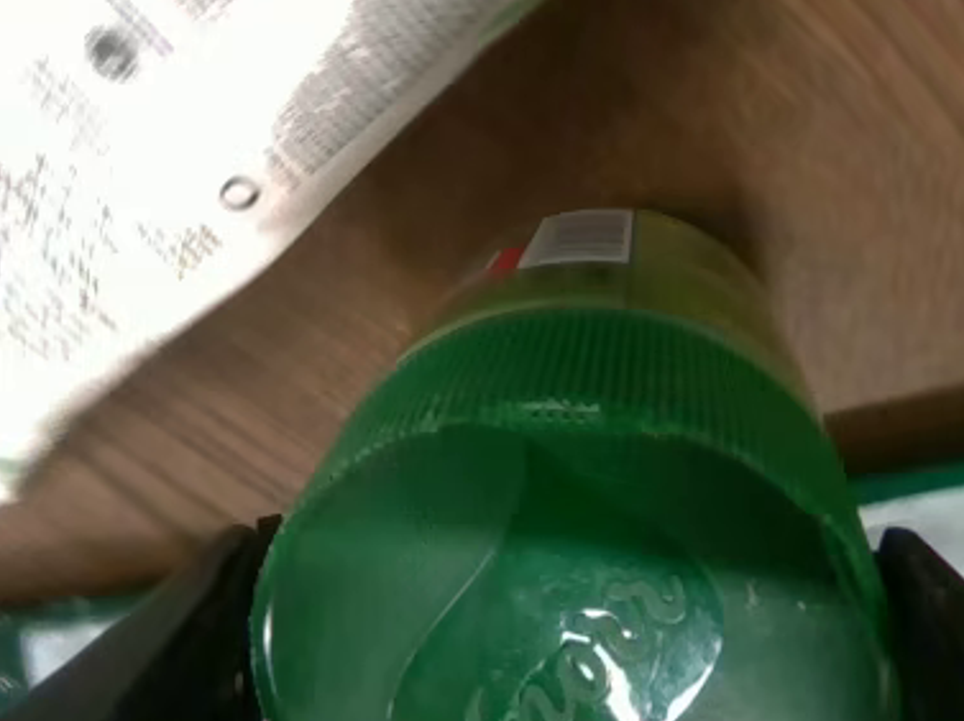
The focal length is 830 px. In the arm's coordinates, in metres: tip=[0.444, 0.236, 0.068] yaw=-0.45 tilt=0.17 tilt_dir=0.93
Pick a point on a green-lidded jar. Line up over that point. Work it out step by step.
Green-lidded jar: pixel (568, 563)
Going straight down, the gripper lands at: (551, 580)
Error right in the image ≈ 0.002 m
Error up in the image ≈ 0.013 m
Image right, in the arm's axes = (cos(yaw), sin(yaw)) = (cos(-0.45), sin(-0.45)) = (0.900, -0.435)
Image up, in the arm's axes = (-sin(yaw), cos(yaw)) = (0.435, 0.900)
Move = error right · image right + error up · image up = 0.002 · (0.900, -0.435) + 0.013 · (0.435, 0.900) = (0.007, 0.011) m
New position = tip + move = (0.444, 0.236) + (0.007, 0.011) = (0.451, 0.247) m
Length of the move = √(0.007² + 0.011²) = 0.013 m
Lined up before the move (within 0.02 m)? 0.013 < 0.02, so yes
